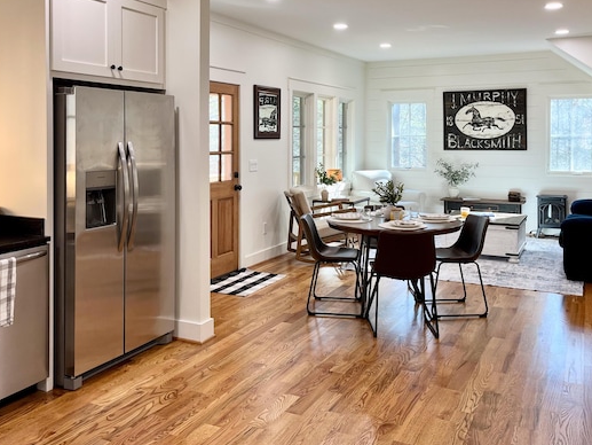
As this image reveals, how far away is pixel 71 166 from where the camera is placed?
3237 mm

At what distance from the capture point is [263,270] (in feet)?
21.4

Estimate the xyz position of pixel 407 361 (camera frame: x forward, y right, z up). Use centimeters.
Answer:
(379, 70, -87)

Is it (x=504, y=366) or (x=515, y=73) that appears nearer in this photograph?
(x=504, y=366)

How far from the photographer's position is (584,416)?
2987 mm

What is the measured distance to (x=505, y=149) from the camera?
9136 millimetres

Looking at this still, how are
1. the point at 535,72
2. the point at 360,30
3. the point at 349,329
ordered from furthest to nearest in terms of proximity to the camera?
the point at 535,72 > the point at 360,30 > the point at 349,329

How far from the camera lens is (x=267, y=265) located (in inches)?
267

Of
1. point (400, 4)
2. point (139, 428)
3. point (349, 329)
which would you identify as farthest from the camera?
point (400, 4)

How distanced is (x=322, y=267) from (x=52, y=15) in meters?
4.24

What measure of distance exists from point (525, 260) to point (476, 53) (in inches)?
137

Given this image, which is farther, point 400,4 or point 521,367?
point 400,4

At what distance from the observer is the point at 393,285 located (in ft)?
19.2

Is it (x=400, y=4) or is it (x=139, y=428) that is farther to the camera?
(x=400, y=4)

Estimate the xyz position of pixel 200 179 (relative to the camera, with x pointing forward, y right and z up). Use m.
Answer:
(4.06, -0.64, 0.29)

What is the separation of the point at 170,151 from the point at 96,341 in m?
1.27

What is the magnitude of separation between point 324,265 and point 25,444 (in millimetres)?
4478

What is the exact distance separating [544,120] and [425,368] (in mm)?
6351

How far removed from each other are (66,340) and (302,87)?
5.20m

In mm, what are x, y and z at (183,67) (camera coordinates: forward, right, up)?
(3998, -743, 1027)

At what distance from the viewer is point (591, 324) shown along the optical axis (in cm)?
456

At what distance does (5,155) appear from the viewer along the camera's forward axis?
3.37 meters

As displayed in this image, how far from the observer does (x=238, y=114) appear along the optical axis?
21.1 ft
